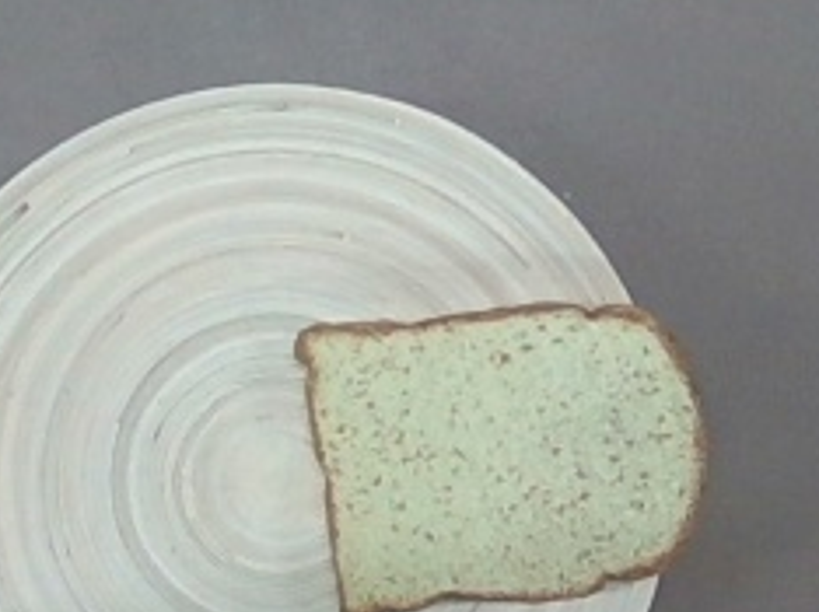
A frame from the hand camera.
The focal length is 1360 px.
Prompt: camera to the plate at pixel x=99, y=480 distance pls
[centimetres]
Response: The plate at pixel x=99, y=480 sits about 53.8 centimetres away.

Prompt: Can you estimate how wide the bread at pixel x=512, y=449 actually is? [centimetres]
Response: roughly 14.0 centimetres

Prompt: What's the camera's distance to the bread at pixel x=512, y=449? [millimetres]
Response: That's 502 millimetres.

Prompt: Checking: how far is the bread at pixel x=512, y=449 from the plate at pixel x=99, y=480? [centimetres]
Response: I get 16.2 centimetres.

